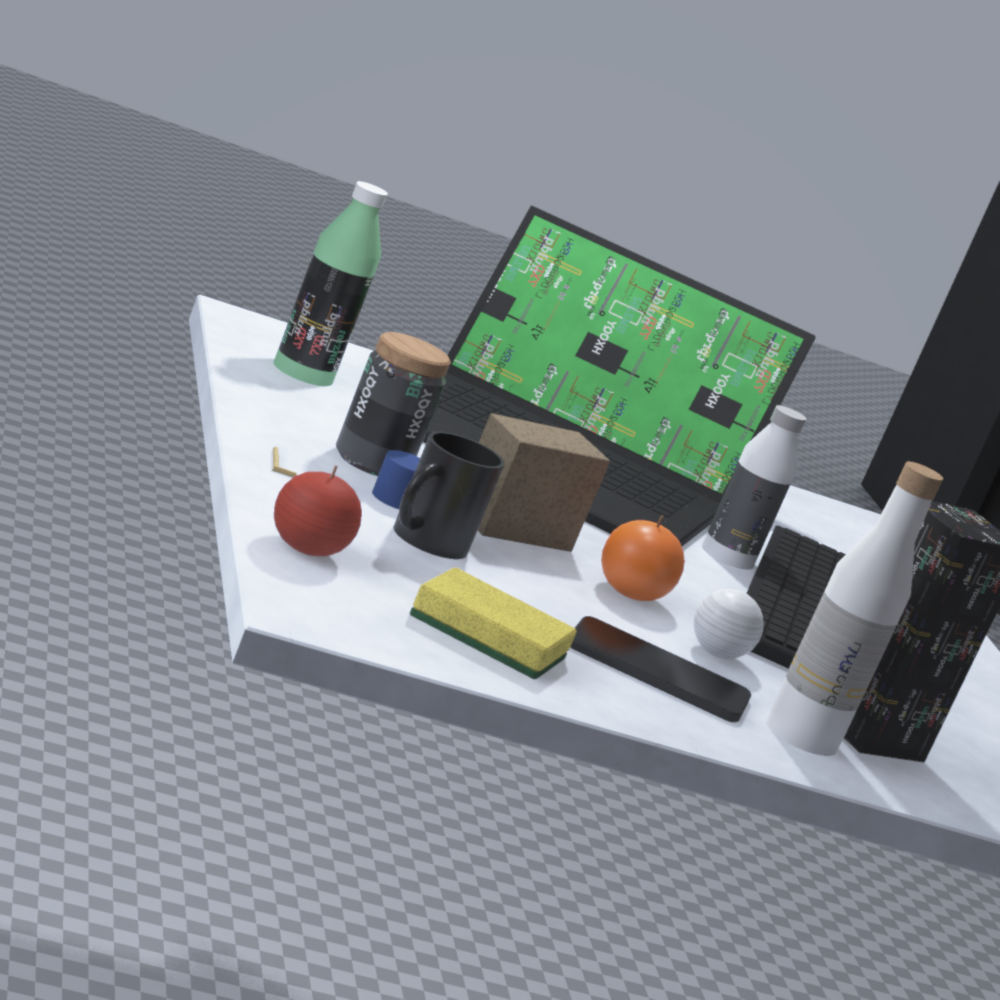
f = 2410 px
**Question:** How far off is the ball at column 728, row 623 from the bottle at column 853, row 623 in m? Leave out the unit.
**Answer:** 0.15

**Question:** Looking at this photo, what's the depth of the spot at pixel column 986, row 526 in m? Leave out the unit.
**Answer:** 1.88

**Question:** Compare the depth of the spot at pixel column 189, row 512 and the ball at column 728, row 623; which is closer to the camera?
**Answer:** ball at column 728, row 623

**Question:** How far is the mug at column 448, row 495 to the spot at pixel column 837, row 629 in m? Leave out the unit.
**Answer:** 0.33

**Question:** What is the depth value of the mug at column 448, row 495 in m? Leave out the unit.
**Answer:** 1.92

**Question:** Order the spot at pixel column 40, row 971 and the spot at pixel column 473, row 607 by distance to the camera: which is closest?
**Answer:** spot at pixel column 473, row 607

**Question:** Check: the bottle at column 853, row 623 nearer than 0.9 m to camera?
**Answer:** no

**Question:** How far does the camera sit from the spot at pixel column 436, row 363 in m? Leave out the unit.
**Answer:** 2.03

